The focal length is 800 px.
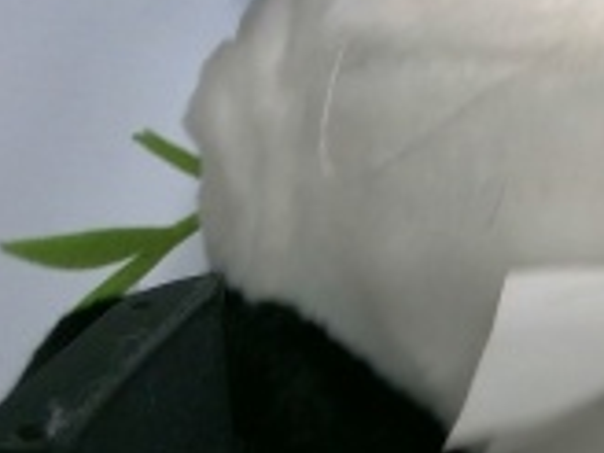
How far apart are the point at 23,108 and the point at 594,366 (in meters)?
0.316

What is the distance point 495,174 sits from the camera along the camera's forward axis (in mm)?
93

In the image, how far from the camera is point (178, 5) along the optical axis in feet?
1.263

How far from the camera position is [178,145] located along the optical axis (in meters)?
0.333

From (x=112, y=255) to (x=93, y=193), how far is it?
32 millimetres

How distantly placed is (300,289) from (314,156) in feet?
0.057

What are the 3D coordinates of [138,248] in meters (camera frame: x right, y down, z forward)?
(-0.056, 0.008, 0.305)

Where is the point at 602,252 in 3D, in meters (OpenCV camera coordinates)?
(0.034, 0.003, 0.087)

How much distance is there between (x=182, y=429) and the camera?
0.085m

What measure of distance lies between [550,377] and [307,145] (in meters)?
0.044

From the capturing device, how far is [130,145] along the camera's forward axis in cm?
33.8

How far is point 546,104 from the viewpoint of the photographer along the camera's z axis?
0.091m

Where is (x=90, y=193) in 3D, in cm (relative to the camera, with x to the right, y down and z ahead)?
(-7.7, -1.2, 32.5)

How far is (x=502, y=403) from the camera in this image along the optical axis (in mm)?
90

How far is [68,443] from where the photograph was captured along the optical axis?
0.066 m

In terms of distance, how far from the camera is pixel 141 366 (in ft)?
0.257
